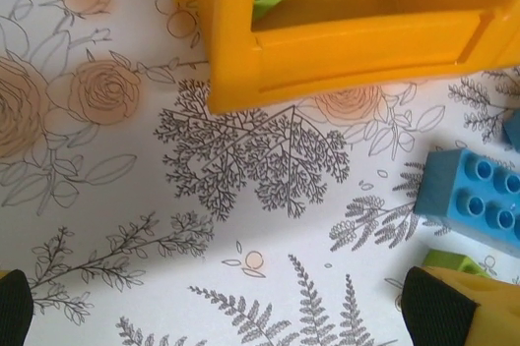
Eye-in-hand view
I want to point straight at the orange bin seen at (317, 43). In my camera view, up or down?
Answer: Up
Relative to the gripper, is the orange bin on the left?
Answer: No
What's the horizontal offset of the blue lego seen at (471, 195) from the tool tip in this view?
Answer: 10.6 cm to the right
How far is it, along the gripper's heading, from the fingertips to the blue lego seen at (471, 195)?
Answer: 6.3 cm
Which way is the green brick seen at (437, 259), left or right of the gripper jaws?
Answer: Right
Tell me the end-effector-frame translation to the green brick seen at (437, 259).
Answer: 10.0 cm to the right, 4.7 cm down, 6.2 cm forward
